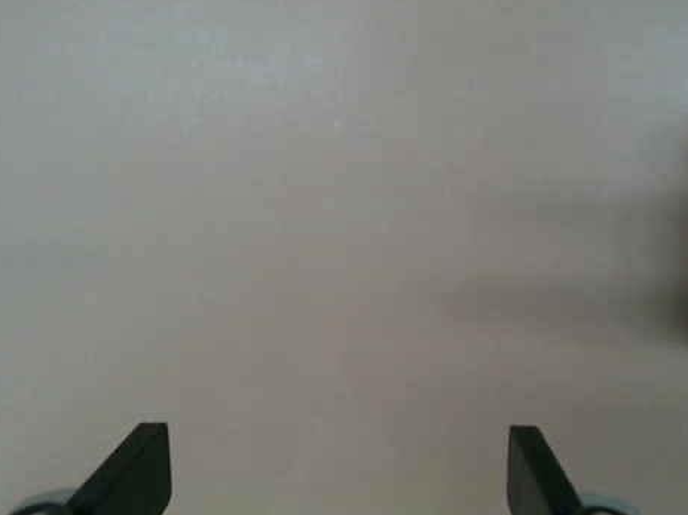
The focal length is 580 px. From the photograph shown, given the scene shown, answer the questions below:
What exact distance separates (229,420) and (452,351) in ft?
0.88

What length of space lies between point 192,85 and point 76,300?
0.28 metres

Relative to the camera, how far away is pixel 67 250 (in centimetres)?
64.8

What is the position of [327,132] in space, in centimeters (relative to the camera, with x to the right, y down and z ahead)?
(-1.6, -12.8, 58.6)

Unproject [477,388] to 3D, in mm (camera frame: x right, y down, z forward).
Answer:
(148, 144, 632)

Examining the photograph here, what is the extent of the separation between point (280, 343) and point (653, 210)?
418 mm

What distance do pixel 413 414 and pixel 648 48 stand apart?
45.1cm

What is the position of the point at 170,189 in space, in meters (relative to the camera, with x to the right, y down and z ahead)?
(-0.184, -0.073, 0.618)

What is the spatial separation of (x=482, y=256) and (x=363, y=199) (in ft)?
0.45

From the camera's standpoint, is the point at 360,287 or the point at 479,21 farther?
the point at 360,287

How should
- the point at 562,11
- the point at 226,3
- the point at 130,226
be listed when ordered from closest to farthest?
1. the point at 562,11
2. the point at 226,3
3. the point at 130,226

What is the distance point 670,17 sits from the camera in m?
0.52

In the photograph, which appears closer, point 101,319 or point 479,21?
point 479,21

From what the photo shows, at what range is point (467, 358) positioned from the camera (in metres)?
0.62

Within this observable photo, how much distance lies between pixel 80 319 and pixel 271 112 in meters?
0.32

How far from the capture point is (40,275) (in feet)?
2.16

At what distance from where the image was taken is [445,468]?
0.66 meters

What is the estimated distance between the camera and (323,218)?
0.61 metres

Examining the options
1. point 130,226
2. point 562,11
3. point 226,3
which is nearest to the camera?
point 562,11

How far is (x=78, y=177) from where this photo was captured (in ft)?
2.06

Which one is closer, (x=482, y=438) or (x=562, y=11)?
(x=562, y=11)

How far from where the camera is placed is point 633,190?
564 mm

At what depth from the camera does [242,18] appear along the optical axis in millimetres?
569
